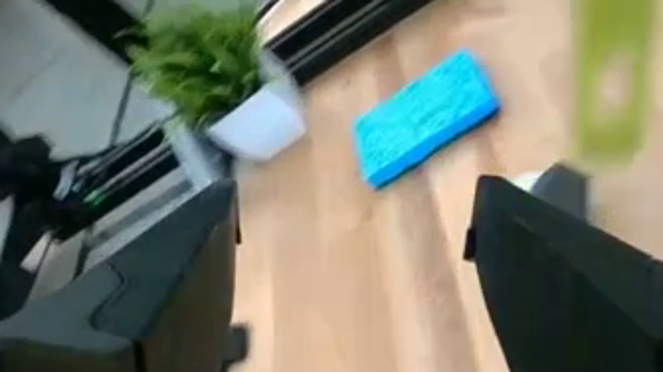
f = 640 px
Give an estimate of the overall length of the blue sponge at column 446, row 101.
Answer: 0.105 meters
